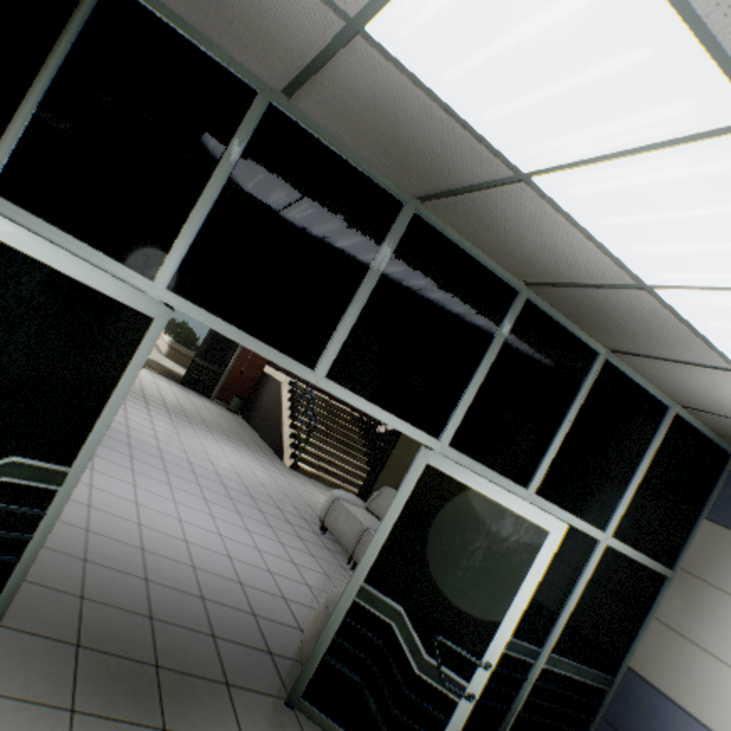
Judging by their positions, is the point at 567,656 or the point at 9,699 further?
the point at 567,656

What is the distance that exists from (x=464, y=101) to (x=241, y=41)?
1184 mm

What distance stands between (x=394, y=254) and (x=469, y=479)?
1.57m

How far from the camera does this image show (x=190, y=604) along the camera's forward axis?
4.11 metres

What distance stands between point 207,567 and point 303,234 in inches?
133

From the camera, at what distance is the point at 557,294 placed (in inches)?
148

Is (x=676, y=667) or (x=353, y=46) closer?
(x=353, y=46)

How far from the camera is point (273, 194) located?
3.01 m

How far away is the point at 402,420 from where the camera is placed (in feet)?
11.9

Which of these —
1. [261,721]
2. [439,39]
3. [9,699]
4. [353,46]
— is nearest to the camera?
[439,39]

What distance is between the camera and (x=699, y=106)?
5.70ft

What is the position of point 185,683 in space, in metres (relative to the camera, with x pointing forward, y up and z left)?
(3.21, -1.95, 1.12)

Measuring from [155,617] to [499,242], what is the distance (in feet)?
11.3

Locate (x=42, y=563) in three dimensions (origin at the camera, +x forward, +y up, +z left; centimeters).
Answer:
(350, -137, 224)

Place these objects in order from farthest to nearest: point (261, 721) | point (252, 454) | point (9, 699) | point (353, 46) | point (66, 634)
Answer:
point (252, 454)
point (261, 721)
point (66, 634)
point (9, 699)
point (353, 46)

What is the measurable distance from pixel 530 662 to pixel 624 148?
4120 millimetres

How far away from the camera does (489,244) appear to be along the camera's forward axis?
3.49 metres

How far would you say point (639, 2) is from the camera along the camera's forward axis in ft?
4.92

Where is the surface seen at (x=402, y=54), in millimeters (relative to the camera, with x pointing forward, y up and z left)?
(2129, 1218, -131)

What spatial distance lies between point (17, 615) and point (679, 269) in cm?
396

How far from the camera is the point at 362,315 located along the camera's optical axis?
133 inches

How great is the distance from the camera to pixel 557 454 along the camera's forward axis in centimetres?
432

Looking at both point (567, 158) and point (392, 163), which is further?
point (392, 163)
